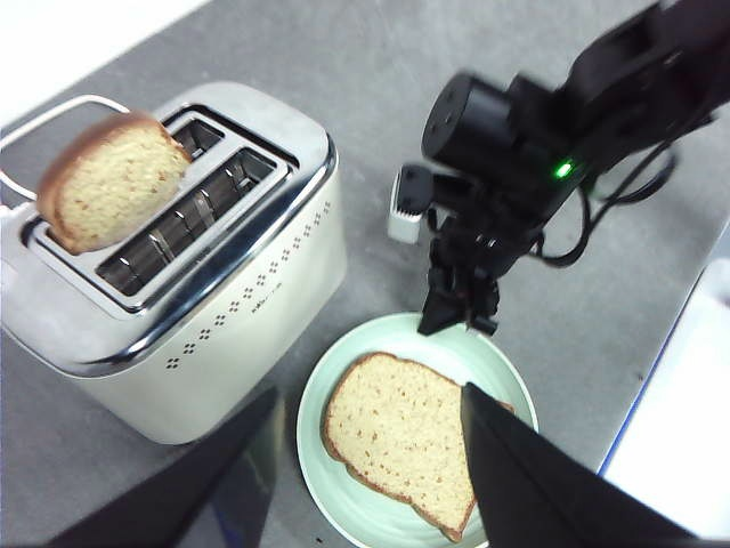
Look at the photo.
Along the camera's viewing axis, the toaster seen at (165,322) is 31.9 cm out.
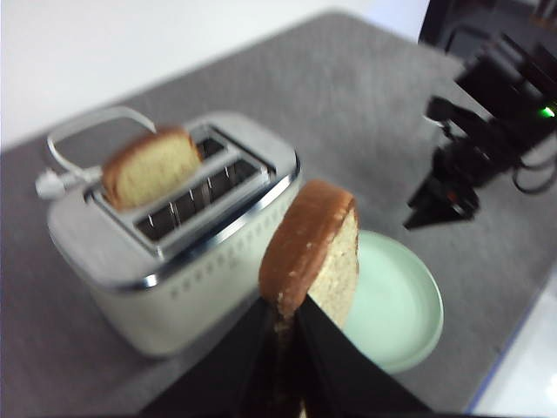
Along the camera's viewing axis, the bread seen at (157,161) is 39.9 cm out.
